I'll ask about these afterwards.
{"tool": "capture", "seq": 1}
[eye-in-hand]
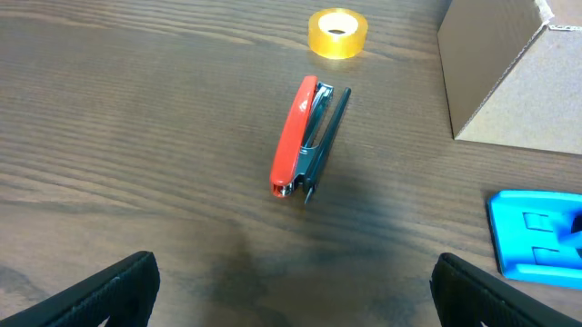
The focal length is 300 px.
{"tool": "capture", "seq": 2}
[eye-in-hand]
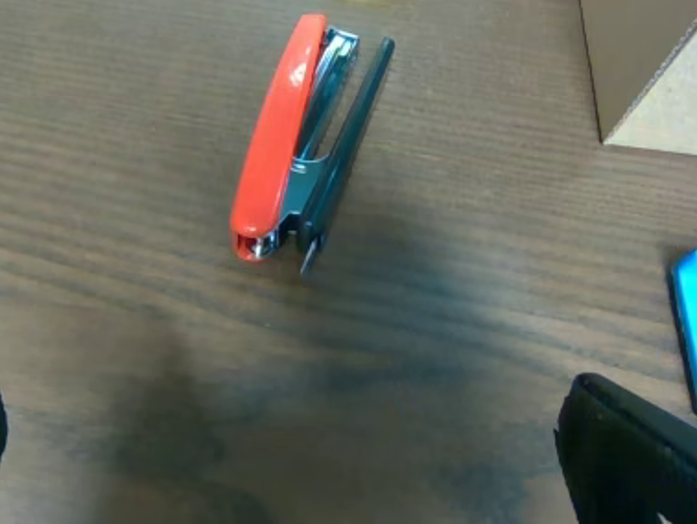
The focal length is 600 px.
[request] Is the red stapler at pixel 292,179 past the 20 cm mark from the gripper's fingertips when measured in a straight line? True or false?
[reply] False
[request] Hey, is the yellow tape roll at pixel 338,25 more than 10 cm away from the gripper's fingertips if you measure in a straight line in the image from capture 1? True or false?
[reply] True
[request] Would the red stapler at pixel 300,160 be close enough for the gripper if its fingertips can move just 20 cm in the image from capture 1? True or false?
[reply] True
